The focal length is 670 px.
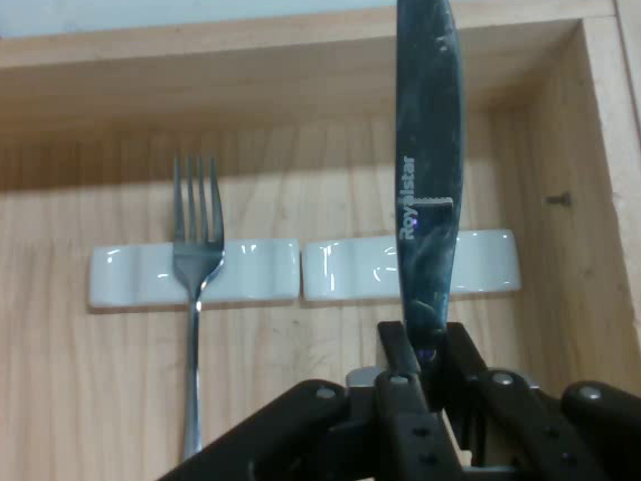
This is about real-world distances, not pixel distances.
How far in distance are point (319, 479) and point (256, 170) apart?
0.870 ft

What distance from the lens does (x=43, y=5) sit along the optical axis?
43.4cm

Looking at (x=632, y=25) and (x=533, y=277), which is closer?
(x=632, y=25)

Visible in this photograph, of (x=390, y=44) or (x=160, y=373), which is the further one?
(x=160, y=373)

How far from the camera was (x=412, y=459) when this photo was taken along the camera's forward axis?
0.103m

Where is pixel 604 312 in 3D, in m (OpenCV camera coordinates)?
(0.121, 0.031, 0.294)

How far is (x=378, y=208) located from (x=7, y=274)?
0.207 meters

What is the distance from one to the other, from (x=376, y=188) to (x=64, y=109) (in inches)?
6.66

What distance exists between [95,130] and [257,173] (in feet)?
0.302

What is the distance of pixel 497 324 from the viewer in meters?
0.354

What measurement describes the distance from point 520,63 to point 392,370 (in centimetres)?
23.3

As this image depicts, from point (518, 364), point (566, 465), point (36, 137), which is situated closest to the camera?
point (566, 465)

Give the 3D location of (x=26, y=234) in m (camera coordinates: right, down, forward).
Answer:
(-0.163, -0.003, 0.376)

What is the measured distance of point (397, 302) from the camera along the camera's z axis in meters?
0.358

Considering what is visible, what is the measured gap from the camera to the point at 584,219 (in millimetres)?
308

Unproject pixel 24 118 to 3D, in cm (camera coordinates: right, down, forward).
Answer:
(-15.6, -6.4, 35.6)

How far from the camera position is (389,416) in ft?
0.388

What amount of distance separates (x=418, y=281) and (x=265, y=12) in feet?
0.979

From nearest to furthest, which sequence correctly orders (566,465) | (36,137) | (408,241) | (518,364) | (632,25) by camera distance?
(566,465) → (408,241) → (632,25) → (518,364) → (36,137)

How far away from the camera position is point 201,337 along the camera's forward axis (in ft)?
1.178

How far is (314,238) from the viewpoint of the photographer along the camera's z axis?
1.207 feet

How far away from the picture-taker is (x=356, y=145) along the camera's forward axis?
1.240ft
